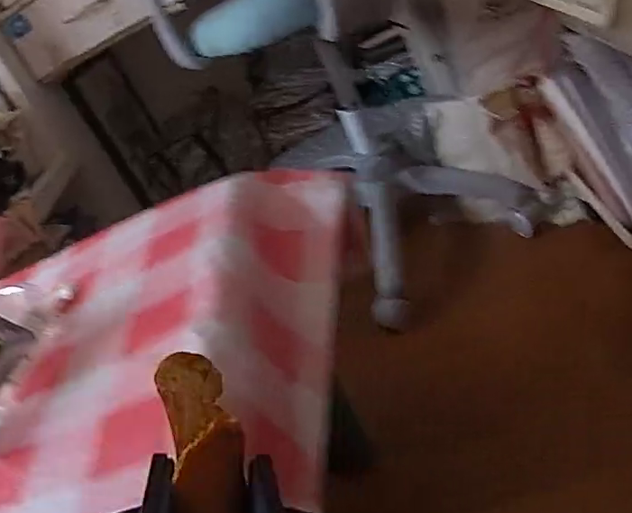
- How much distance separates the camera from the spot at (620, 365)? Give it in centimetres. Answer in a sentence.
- Seen from the camera, the spot at (620, 365) lies at a depth of 67 centimetres.
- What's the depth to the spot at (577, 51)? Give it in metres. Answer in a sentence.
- Seen from the camera, the spot at (577, 51) lies at a depth of 0.72 metres.
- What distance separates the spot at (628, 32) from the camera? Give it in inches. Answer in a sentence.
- The spot at (628, 32) has a depth from the camera of 21 inches.
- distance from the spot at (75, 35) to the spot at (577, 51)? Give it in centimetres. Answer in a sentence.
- The real-world distance between the spot at (75, 35) and the spot at (577, 51) is approximately 104 centimetres.
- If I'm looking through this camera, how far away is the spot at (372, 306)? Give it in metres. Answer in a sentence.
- The spot at (372, 306) has a depth from the camera of 0.94 metres.
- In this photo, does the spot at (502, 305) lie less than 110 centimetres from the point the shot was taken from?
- yep
